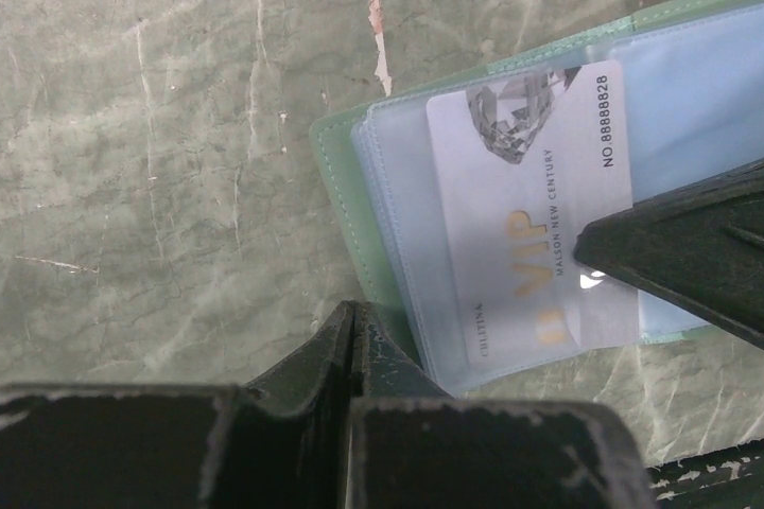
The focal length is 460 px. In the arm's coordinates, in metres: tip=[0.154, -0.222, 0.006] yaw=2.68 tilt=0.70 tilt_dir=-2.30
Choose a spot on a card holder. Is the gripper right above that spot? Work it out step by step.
Card holder: at (722, 71)
Going straight down, the gripper lands at: (354, 307)
Gap right in the picture ≈ 0.106 m
Gap up in the picture ≈ 0.075 m
Picture right, in the arm's axes = (cos(yaw), sin(yaw)) = (cos(2.68), sin(2.68)) = (-0.895, 0.445)
Picture up, in the arm's axes = (-sin(yaw), cos(yaw)) = (-0.445, -0.895)
Move = gap right * picture right + gap up * picture up = 0.106 * (-0.895, 0.445) + 0.075 * (-0.445, -0.895) = (-0.128, -0.020) m
Goal = tip + move = (0.154, -0.222) + (-0.128, -0.020) = (0.026, -0.242) m
Length of the move = sqrt((-0.128)^2 + (-0.020)^2) = 0.130 m
Lined up (within 0.02 m)? 0.130 >= 0.02, so no
